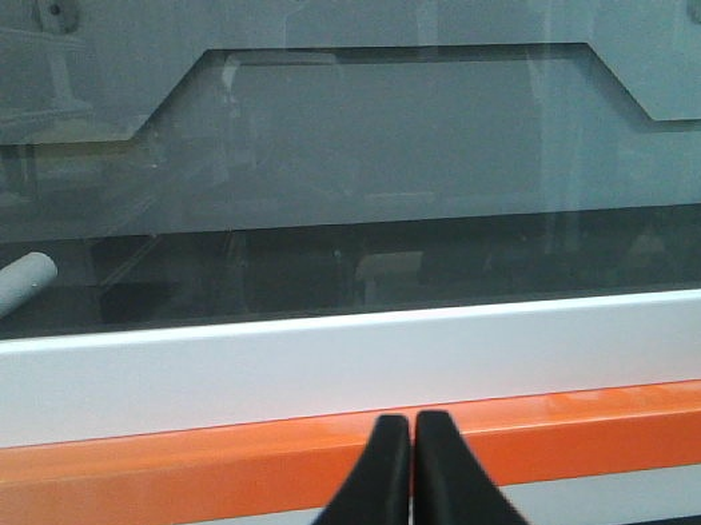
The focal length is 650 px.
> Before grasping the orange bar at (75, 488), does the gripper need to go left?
Yes.
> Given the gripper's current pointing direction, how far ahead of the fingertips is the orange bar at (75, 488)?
2.9in.
